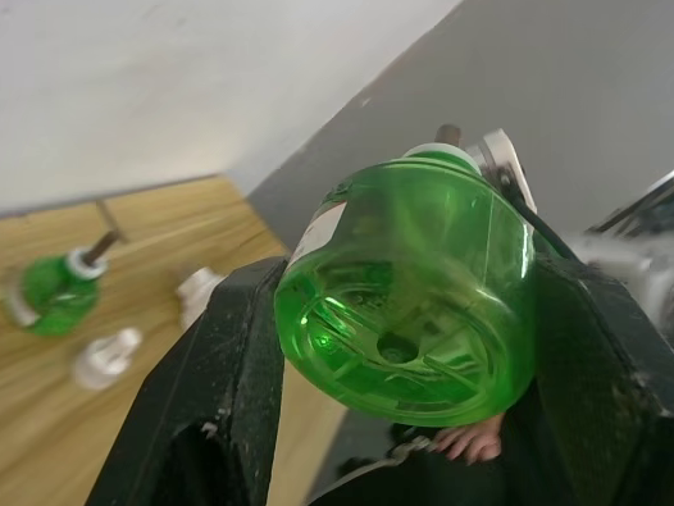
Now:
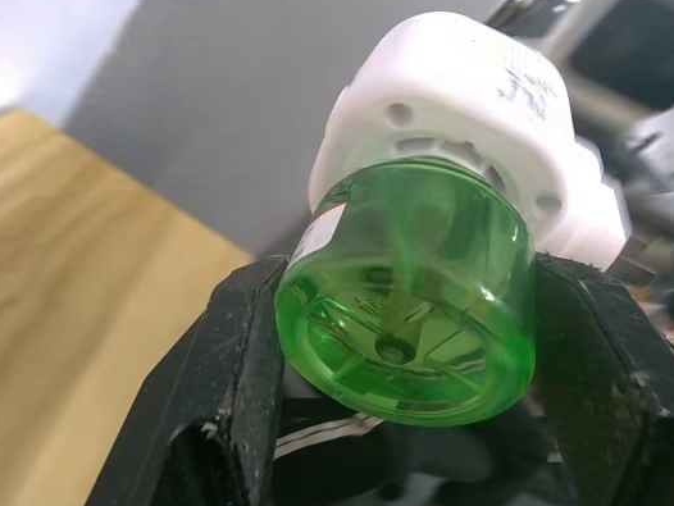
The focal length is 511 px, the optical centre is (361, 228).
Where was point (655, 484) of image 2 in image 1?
on the gripper
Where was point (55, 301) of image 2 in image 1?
hidden
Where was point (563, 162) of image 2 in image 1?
moved
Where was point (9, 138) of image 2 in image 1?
[211, 197]
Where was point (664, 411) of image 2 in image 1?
on the gripper
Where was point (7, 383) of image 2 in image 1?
hidden
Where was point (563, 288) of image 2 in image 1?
on the gripper
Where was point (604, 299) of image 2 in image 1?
on the gripper
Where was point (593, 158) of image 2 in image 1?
moved
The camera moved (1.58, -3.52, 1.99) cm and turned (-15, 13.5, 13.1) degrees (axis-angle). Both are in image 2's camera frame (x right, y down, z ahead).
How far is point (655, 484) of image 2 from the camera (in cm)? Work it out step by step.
In image 1: it moves with the camera, so can't triangulate
Depth ≈ 6.1 cm
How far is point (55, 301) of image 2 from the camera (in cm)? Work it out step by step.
In image 1: hidden, so can't triangulate
Depth ≈ 37.9 cm
